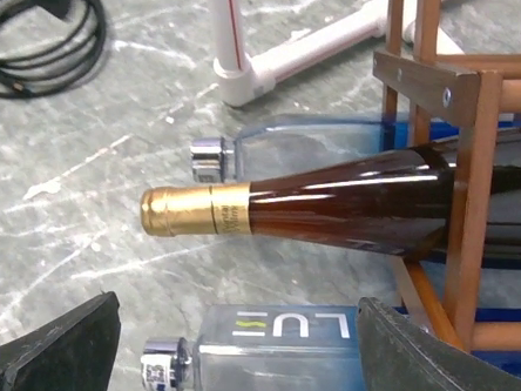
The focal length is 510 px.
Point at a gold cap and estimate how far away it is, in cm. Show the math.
Pixel: (205, 209)
Edge pixels: (141, 211), (247, 208)
Size in pixels = sqrt((247 - 141)^2 + (211 - 208)^2) = 106 px
Real size: about 6.1 cm
Distance from the camera = focal length * real size / size in pixels = 510 * 6.1 / 106 = 29.3 cm
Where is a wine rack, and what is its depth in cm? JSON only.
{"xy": [461, 88], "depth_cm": 19.3}
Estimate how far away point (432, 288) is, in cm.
25.0
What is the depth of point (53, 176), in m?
0.470
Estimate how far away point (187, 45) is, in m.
0.528
